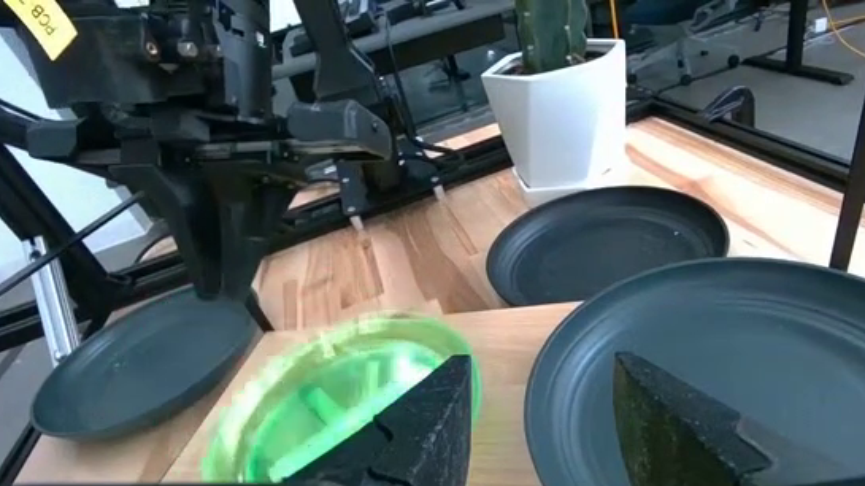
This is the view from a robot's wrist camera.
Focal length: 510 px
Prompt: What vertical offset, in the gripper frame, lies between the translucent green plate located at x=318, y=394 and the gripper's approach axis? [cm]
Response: 12.6 cm down

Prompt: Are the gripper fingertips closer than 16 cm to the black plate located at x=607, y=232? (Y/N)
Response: N

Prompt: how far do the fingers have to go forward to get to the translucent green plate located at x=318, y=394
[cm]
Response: 18.7 cm

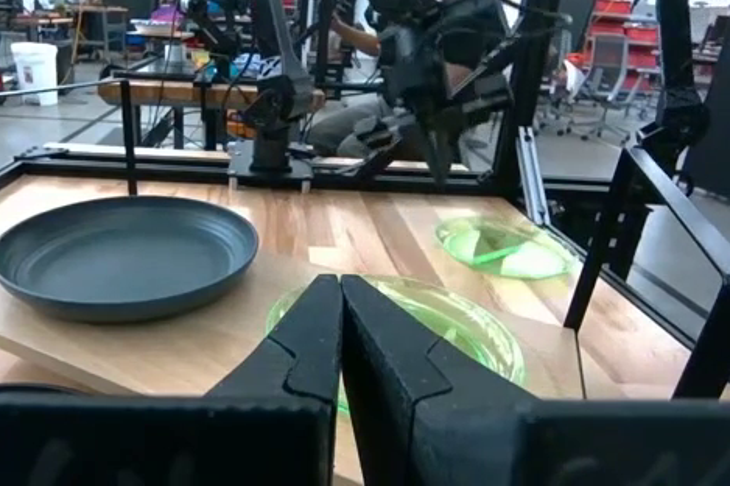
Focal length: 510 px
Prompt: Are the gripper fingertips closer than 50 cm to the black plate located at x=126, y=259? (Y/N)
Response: Y

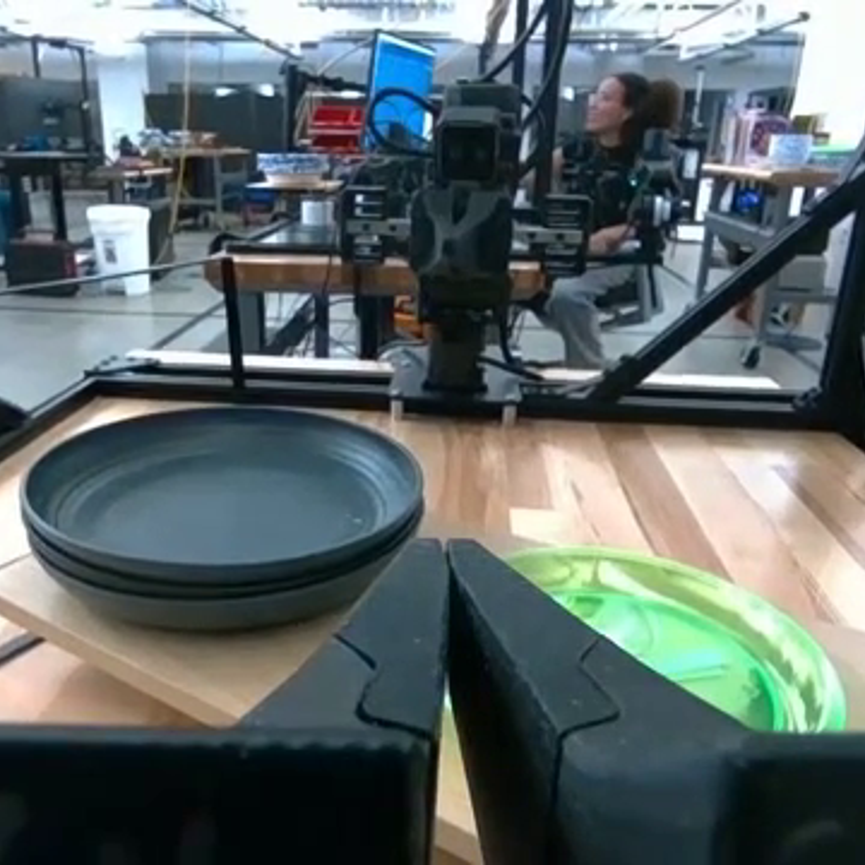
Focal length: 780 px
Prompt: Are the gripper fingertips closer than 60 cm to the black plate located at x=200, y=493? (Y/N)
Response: Y

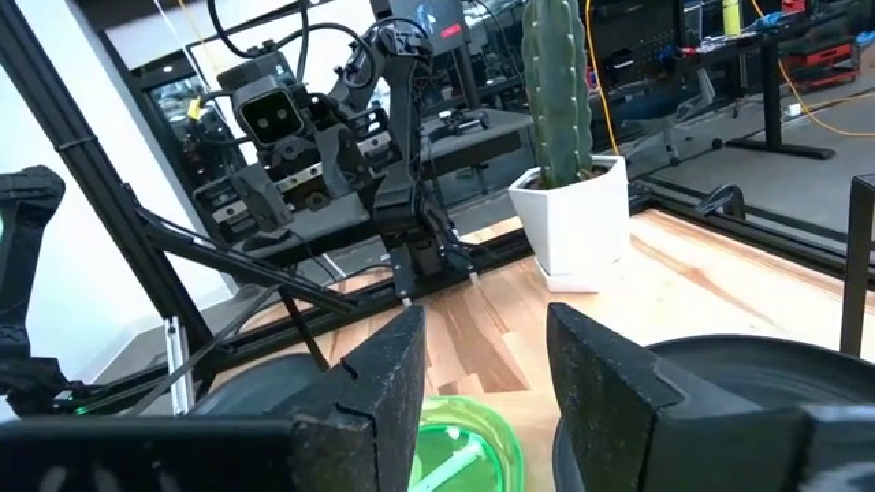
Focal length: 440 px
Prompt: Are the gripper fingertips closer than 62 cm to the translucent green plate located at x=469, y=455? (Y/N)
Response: Y

